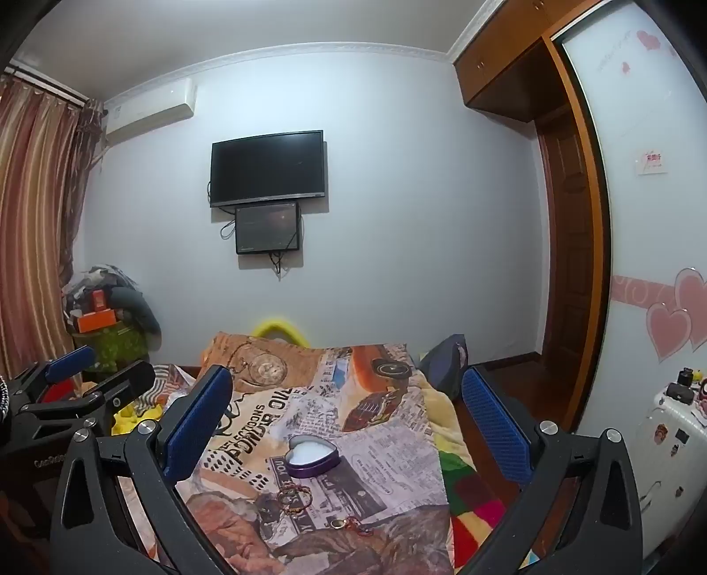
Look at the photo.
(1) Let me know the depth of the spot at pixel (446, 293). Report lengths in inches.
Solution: Approx. 68.2 inches.
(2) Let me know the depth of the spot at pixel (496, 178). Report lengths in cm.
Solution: Approx. 163.8 centimeters.
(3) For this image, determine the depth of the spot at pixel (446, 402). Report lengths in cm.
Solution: Approx. 68.5 centimeters.
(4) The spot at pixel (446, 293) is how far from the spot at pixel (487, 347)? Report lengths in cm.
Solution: Approx. 57.3 centimeters.
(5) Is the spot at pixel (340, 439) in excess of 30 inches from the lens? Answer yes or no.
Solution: No.
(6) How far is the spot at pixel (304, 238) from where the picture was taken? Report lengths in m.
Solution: Approx. 1.614 meters.
